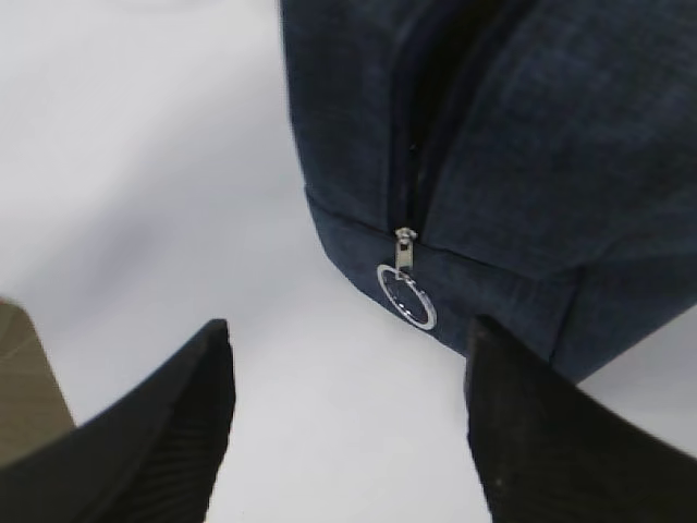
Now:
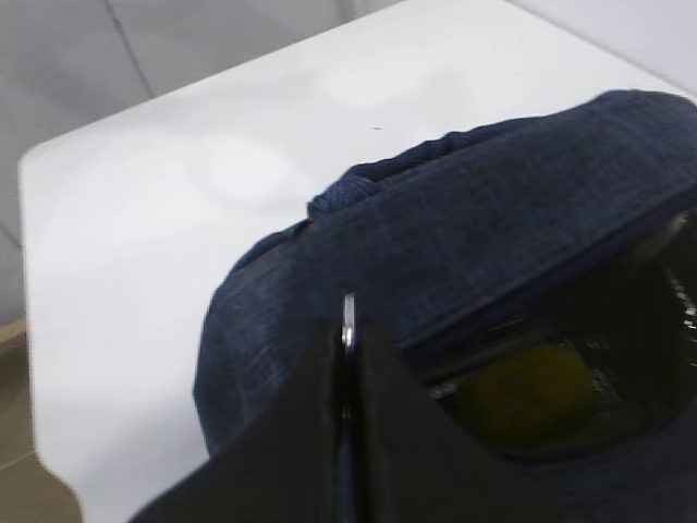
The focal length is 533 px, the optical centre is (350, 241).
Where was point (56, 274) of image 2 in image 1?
out of view
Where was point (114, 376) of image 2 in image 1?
[66, 181]
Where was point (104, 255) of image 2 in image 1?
[27, 70]
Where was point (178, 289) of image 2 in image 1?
[122, 90]
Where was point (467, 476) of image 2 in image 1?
on the gripper
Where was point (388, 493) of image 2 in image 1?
on the gripper
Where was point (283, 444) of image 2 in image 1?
on the gripper
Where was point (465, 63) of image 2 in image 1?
out of view
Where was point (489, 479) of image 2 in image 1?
on the gripper
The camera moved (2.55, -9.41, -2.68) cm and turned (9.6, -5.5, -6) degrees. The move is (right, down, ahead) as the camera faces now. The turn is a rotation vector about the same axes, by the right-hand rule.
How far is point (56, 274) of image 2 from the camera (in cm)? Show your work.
In image 1: out of view, so can't triangulate
Estimated depth ≈ 47.3 cm
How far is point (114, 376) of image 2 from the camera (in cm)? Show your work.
In image 1: (66, 181)
Lens distortion: small
With the camera's turn undone = (66, 181) rotated by (-9.6, 5.5, 6) degrees = (134, 246)
Disparity in y = 246 - 376 = -130 px
Pixels from centre = 246 - 241 = 5 px
Depth = (focal length × move down - pixels from centre × move ahead) / disparity = (533 × (-9.41) - 5 × (-2.68)) / (-130) = (-5015.53 - (-13.4)) / (-130) = -5002.13 / (-130) = 38.5 cm
